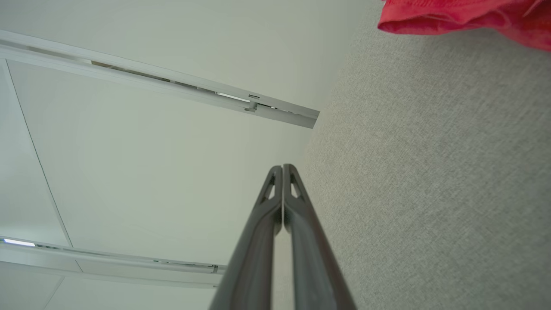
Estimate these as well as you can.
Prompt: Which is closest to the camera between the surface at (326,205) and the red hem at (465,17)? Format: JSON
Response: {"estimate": "red hem at (465,17)"}

